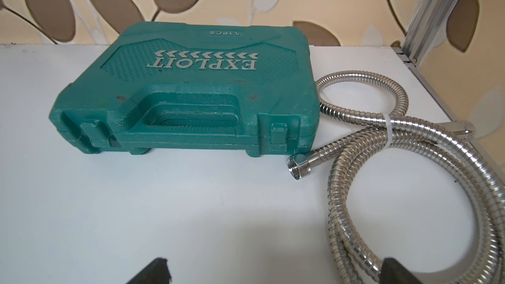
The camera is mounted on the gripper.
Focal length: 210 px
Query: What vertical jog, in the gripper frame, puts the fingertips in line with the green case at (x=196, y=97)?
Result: Up by 3.9 cm.
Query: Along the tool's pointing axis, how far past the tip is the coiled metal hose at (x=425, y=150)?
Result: 14.9 cm.
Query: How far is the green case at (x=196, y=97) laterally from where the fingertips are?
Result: Left by 7.9 cm.
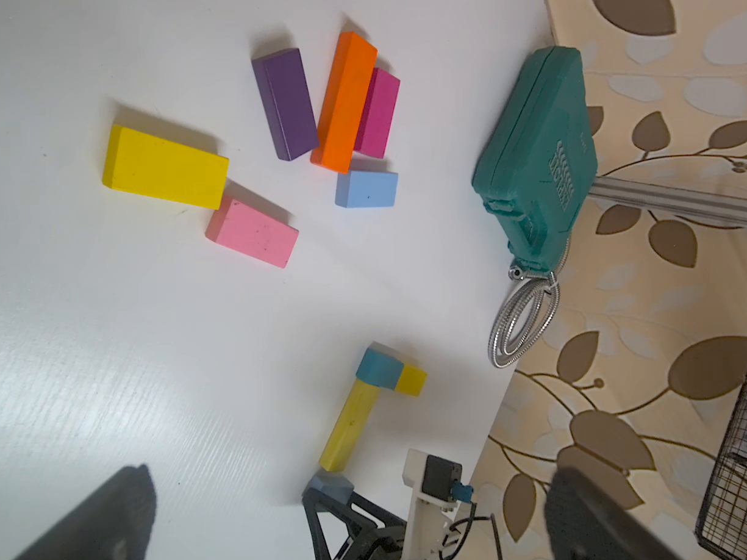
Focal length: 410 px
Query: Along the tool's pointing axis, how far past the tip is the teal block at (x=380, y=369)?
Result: 26.2 cm.
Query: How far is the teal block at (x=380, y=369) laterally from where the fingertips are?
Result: Right by 3.0 cm.
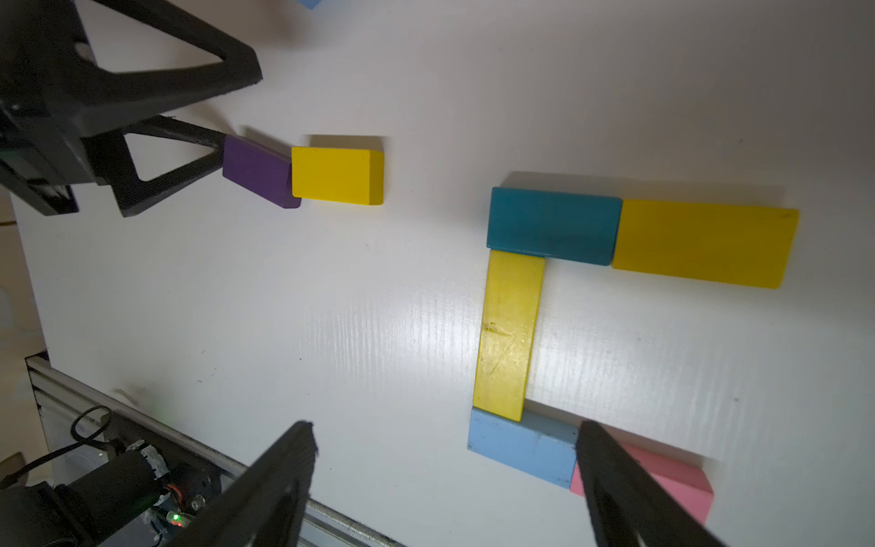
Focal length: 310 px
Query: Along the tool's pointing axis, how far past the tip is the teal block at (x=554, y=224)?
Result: 7.9 cm.
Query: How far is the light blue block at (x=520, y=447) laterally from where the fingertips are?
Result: Right by 4.5 cm.
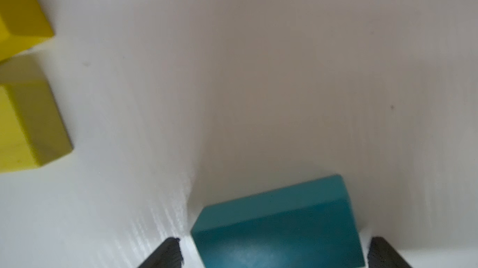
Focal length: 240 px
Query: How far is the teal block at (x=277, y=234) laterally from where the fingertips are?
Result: Right by 0.2 cm.
